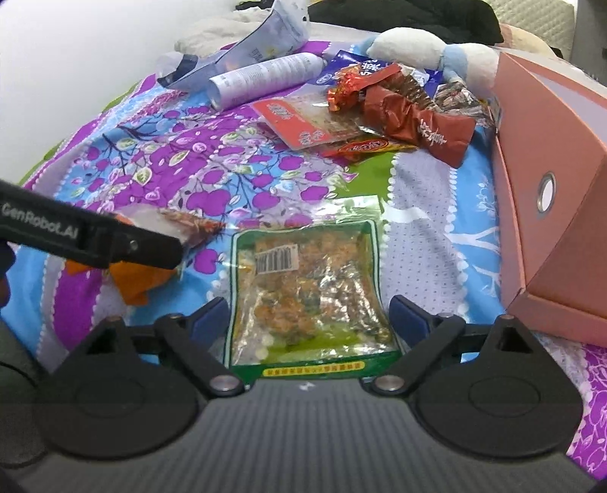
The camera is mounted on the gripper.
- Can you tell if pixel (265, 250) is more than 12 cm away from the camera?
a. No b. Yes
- b.
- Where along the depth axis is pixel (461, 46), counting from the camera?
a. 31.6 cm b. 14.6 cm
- a.
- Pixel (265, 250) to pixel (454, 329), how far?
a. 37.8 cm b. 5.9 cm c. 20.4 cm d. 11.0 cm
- d.
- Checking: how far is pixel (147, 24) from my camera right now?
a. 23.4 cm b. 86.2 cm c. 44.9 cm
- b.
